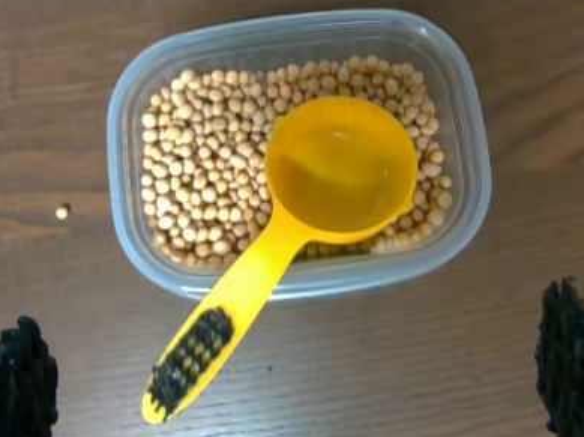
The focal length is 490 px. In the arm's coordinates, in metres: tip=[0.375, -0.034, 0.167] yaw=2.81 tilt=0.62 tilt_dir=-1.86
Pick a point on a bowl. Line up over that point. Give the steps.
Bowl: pixel (264, 42)
Where the gripper would land: (291, 308)
Offset right in the image ≈ -0.011 m
Offset up in the image ≈ 0.121 m
Image right, in the arm's axes = (cos(yaw), sin(yaw)) = (cos(2.81), sin(2.81)) = (-0.946, 0.326)
Image up, in the arm's axes = (-sin(yaw), cos(yaw)) = (-0.326, -0.946)
Move = offset right × image right + offset up × image up = -0.011 × (-0.946, 0.326) + 0.121 × (-0.326, -0.946) = (-0.029, -0.118) m
Target = tip + move = (0.375, -0.034) + (-0.029, -0.118) = (0.346, -0.152) m
Length of the move = √((-0.029)² + (-0.118)²) = 0.122 m
Lined up before the move (within 0.02 m)? 0.122 ≥ 0.02, so no
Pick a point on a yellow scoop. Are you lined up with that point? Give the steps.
Yellow scoop: pixel (341, 156)
Where the gripper would land: (291, 308)
Offset right in the image ≈ 0.024 m
Offset up in the image ≈ 0.069 m
Image right, in the arm's axes = (cos(yaw), sin(yaw)) = (cos(2.81), sin(2.81)) = (-0.946, 0.326)
Image up, in the arm's axes = (-sin(yaw), cos(yaw)) = (-0.326, -0.946)
Move = offset right × image right + offset up × image up = 0.024 × (-0.946, 0.326) + 0.069 × (-0.326, -0.946) = (-0.045, -0.057) m
Target = tip + move = (0.375, -0.034) + (-0.045, -0.057) = (0.330, -0.091) m
Length of the move = √((-0.045)² + (-0.057)²) = 0.073 m
Lined up (within 0.02 m)? 0.073 ≥ 0.02, so no
